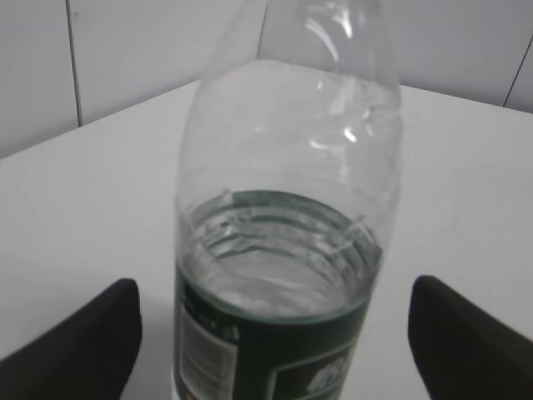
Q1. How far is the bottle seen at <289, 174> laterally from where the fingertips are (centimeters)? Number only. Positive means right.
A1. 1.5

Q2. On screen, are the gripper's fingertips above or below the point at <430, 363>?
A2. above

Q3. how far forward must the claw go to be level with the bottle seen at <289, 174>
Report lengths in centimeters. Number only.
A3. 22.2

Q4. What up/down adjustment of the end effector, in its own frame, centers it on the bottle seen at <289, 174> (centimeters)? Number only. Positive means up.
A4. -3.7

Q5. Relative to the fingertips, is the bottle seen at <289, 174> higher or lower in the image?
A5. higher

